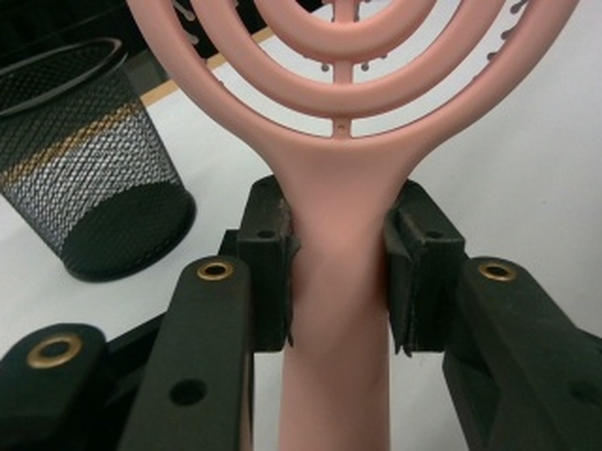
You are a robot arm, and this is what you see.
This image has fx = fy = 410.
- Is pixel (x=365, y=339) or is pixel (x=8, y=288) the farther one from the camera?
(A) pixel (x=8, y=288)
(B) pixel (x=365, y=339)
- A
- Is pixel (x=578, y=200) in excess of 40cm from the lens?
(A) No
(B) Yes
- A
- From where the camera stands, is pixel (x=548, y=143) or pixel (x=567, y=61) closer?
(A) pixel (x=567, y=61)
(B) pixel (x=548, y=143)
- B
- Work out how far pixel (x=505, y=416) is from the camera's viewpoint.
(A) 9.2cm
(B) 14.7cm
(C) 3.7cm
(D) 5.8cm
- D
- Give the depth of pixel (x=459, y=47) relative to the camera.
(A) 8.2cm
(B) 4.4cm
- A
